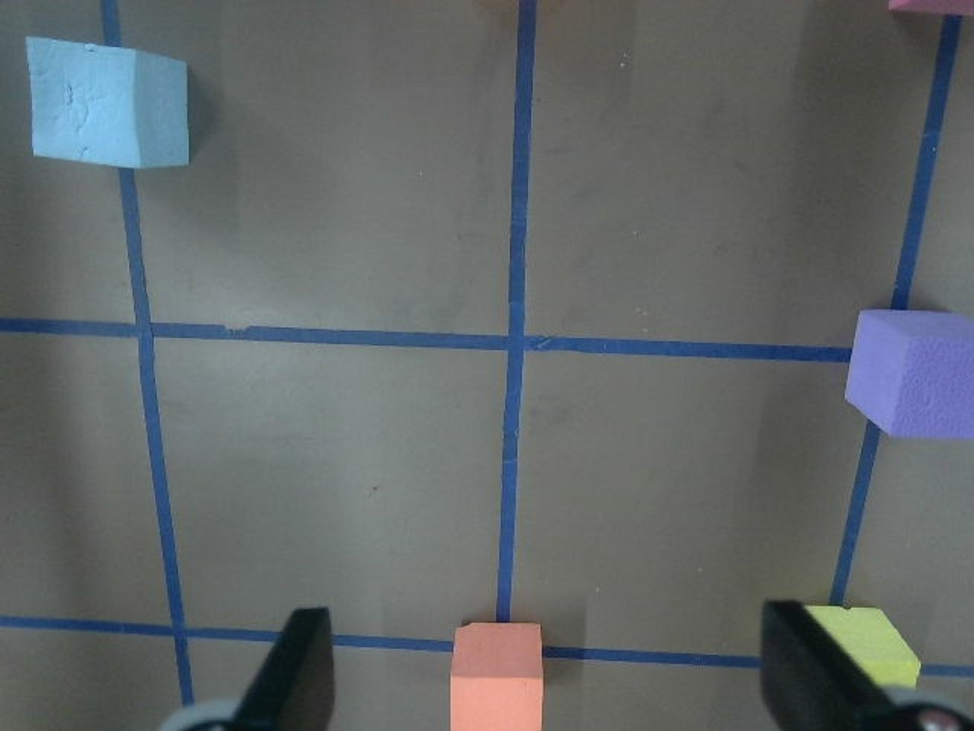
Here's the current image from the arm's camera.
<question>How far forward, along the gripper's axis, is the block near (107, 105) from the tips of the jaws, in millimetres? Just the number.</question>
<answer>228</answer>
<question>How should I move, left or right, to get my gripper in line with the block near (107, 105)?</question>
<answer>left</answer>
